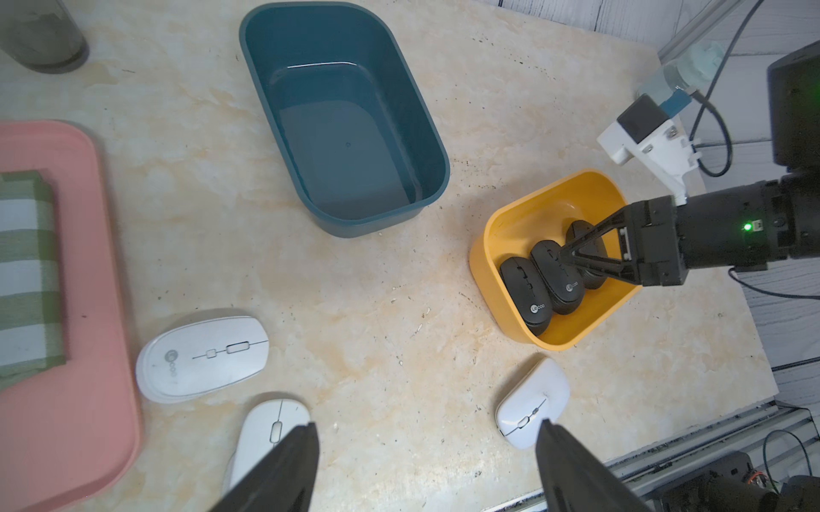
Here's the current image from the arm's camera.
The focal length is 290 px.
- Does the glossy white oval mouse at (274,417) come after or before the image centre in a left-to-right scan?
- Before
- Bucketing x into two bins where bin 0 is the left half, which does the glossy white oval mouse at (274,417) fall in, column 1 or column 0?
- Column 0
